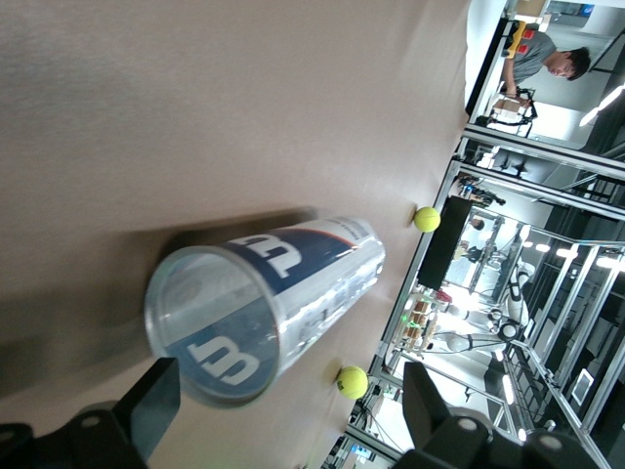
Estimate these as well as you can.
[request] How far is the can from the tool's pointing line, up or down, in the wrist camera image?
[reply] Nudge it 1.9 cm up.
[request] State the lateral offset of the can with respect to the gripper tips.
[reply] Around 3.3 cm left.
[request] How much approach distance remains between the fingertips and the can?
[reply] 4.9 cm in the pointing direction.
